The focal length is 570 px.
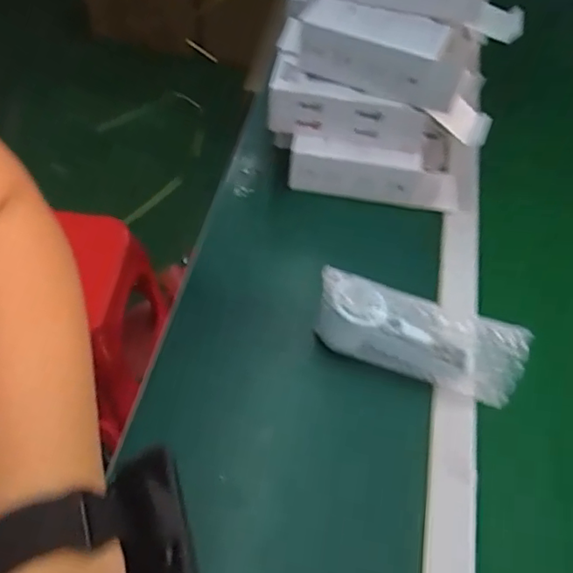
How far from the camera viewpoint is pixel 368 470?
0.620m

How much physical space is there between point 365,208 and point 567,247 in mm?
665

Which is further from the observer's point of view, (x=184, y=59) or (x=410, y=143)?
(x=184, y=59)

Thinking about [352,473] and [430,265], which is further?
[430,265]

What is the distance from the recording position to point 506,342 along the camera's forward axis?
0.576 metres

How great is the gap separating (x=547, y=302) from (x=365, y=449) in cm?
80.9

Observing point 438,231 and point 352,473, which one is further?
point 438,231

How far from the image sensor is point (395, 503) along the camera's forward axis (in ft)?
1.992

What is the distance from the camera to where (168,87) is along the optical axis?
81.37 inches

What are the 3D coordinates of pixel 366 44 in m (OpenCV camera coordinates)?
(0.092, -0.279, 0.638)

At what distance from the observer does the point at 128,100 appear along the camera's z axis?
220.7cm

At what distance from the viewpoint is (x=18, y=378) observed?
28.7 cm

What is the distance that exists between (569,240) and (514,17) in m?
0.694

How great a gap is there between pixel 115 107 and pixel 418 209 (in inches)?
72.16

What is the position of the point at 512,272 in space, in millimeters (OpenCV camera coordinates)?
(477, -34, 1259)

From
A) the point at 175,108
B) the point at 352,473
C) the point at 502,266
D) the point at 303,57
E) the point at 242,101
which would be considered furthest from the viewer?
the point at 175,108

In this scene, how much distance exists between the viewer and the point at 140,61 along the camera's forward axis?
6.969 feet

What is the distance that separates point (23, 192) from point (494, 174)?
3.532ft

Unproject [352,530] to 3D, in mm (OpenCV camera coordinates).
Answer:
(63, 239, 603)

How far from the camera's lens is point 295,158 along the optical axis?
736 millimetres

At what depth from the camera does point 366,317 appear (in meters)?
0.593

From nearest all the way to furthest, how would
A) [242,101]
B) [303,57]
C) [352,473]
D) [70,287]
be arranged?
1. [70,287]
2. [352,473]
3. [303,57]
4. [242,101]

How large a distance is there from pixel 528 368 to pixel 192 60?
1.461m
